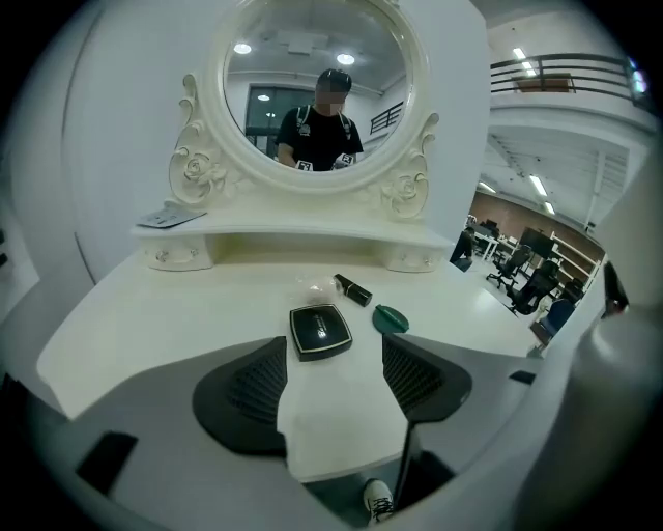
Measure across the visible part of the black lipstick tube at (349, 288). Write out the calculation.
True size ≈ 6.9 cm
Edges: (334, 279), (369, 301)
Apparent size = √((369 − 334)² + (301 − 279)²) = 41 px
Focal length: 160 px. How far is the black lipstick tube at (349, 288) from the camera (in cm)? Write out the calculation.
Depth = focal length × true size ÷ apparent size = 160 × 6.9 ÷ 41 = 26.9 cm
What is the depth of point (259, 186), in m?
0.310
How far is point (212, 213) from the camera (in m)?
0.292
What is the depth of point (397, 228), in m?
0.372
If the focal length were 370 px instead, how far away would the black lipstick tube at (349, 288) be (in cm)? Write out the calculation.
Depth = focal length × true size ÷ apparent size = 370 × 6.9 ÷ 41 = 62.3 cm
